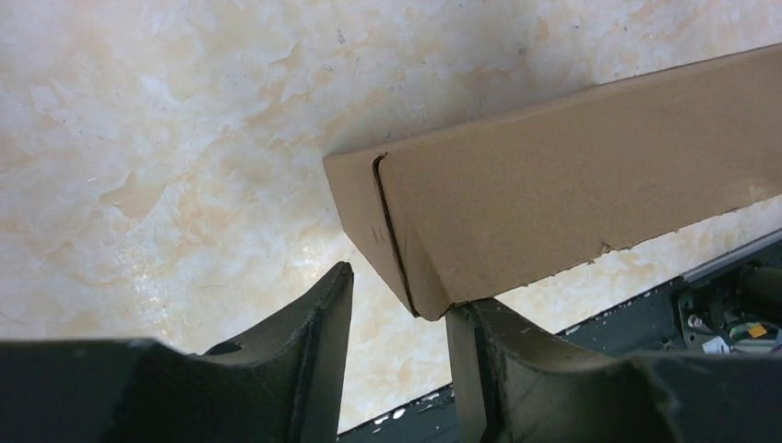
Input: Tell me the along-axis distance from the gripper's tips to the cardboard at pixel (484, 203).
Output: ~0.6 inches.
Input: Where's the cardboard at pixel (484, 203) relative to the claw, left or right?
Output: Right.
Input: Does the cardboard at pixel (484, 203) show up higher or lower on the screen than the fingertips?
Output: Higher.
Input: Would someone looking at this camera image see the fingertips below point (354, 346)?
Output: No.
